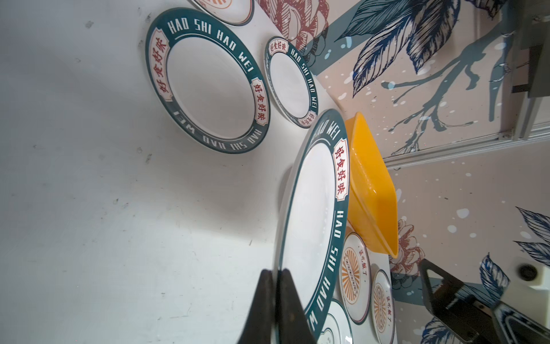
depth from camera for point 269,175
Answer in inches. 12.6 in
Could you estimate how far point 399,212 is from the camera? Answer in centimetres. 79.6 cm
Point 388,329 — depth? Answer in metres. 0.560 m
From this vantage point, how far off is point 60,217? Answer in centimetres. 14.2 cm
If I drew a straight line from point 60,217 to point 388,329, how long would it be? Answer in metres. 0.762 m
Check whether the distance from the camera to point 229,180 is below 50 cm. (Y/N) Y
